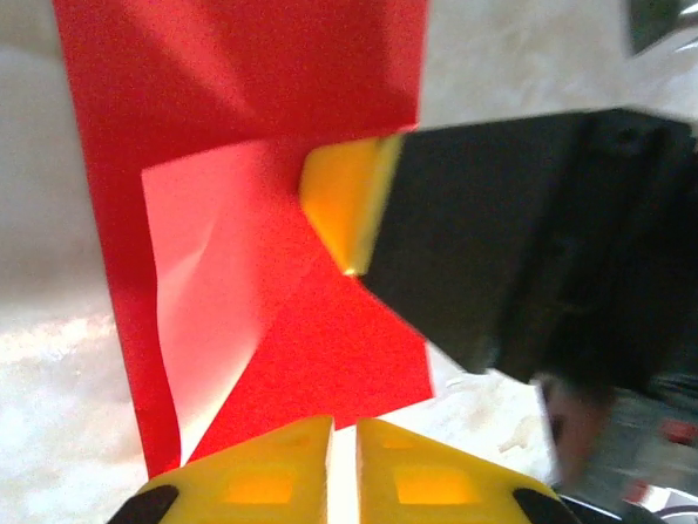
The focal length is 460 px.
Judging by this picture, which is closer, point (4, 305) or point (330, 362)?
point (4, 305)

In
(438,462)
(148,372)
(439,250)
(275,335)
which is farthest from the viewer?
(275,335)

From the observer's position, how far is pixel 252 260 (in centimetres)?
13.3

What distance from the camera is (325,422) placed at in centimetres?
8.5

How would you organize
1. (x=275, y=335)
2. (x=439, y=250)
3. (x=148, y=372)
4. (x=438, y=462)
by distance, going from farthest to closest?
(x=275, y=335)
(x=148, y=372)
(x=439, y=250)
(x=438, y=462)

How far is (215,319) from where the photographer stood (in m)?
0.133

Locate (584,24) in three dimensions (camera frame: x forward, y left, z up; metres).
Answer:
(0.181, -0.092, 0.093)

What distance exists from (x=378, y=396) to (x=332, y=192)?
0.340 ft

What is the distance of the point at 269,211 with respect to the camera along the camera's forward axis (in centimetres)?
13.1

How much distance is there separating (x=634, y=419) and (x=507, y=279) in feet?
0.109

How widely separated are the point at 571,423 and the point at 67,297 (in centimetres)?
11.4

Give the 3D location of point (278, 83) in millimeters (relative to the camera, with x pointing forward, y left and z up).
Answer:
(120, 18, 46)

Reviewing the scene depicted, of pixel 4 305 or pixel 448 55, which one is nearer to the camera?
pixel 4 305

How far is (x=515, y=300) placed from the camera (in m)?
0.098

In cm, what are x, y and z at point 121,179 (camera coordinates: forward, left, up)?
(10.6, 5.3, 1.9)

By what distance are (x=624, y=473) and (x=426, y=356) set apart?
11.9 centimetres

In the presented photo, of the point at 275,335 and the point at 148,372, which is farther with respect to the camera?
the point at 275,335

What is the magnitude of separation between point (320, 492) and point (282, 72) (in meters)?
0.100

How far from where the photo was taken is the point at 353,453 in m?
0.193

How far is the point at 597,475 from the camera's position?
0.080 meters

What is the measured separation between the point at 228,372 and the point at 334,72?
0.308 ft

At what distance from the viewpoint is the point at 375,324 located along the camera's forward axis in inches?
6.79

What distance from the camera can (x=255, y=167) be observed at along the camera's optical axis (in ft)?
0.406
